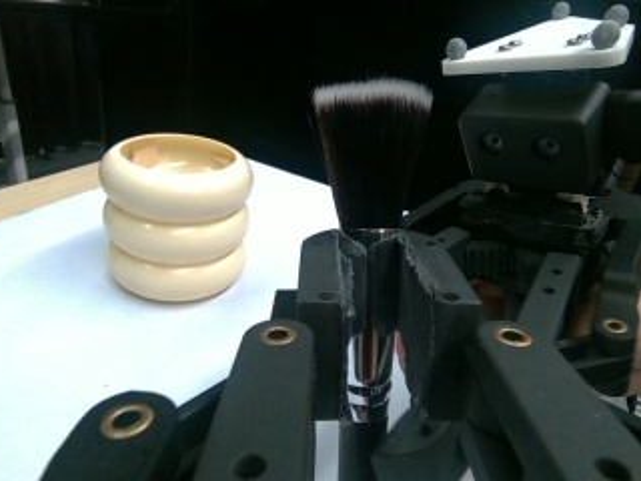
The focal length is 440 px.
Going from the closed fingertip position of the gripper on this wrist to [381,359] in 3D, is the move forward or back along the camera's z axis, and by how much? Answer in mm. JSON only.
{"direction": "back", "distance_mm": 20}

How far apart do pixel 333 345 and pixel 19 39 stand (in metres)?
2.003

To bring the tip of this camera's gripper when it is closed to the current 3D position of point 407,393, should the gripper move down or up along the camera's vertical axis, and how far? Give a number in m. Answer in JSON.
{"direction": "down", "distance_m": 0.092}

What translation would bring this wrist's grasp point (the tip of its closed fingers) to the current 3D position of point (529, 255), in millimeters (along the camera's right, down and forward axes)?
(58, -1, 34)

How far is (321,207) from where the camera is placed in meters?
0.490

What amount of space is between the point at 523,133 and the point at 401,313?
0.300 ft

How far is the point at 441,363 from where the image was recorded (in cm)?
7.3

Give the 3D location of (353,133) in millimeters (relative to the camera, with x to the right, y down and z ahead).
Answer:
(6, -21, 83)

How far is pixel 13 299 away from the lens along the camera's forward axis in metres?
0.293

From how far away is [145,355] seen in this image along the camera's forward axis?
268 mm

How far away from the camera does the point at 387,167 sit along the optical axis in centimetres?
8.5

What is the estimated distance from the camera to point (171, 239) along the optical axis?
0.283 m

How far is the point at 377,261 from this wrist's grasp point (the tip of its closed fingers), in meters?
0.023

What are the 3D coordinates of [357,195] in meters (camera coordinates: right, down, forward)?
(0.008, -0.009, 0.088)

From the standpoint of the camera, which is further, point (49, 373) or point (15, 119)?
point (15, 119)

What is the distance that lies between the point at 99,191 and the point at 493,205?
0.406m

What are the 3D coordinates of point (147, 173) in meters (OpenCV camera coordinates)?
(-0.107, -0.041, 0.269)

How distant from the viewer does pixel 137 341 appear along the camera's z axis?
27.8cm

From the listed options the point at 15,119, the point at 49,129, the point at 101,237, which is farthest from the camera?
the point at 49,129

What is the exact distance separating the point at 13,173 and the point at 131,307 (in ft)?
5.339

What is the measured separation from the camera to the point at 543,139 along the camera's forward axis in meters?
0.141

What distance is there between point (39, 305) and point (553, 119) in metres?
0.316

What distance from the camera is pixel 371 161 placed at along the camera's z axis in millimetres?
85

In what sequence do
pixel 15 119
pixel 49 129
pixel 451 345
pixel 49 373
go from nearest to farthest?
1. pixel 451 345
2. pixel 49 373
3. pixel 15 119
4. pixel 49 129

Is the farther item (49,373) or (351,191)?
(49,373)

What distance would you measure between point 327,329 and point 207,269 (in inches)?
9.76

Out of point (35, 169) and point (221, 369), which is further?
point (35, 169)
